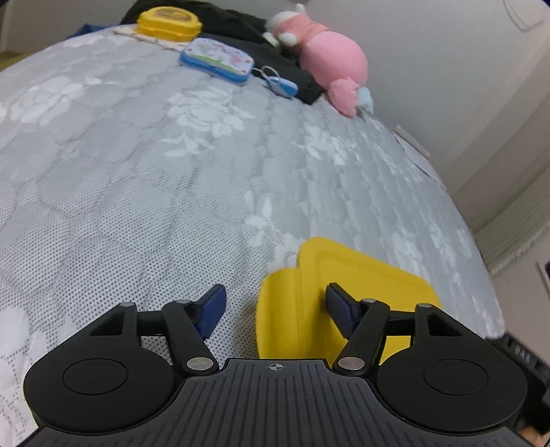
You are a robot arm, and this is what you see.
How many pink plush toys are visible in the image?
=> There is one pink plush toy.
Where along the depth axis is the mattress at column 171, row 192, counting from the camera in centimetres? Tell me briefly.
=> The camera is 22.8 centimeters from the mattress at column 171, row 192.
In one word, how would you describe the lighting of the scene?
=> Bright
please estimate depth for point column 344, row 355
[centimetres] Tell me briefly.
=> Approximately 6.6 centimeters.
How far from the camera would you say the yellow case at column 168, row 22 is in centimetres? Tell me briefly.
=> Somewhere near 40.7 centimeters.
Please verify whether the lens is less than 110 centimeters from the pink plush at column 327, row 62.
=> Yes
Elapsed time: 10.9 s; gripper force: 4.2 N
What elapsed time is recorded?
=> The recorded elapsed time is 10.9 s.
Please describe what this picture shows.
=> A black gripper is positioned near a yellow object on a light grey quilted surface with a floral pattern, with a pink plush toy and several other items lying at the far end.
